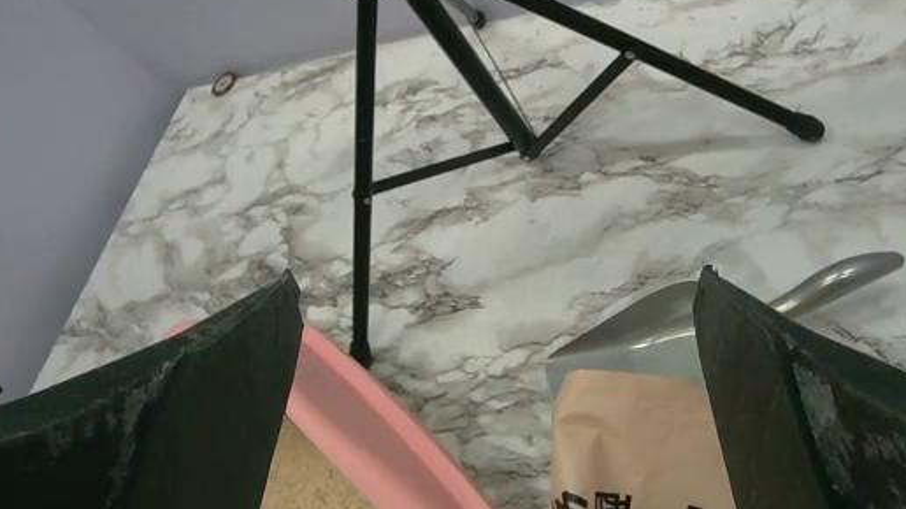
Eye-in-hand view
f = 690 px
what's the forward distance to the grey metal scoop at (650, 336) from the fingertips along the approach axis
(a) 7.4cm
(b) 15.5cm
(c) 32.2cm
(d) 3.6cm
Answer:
b
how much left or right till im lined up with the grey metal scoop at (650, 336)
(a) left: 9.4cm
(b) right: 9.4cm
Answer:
b
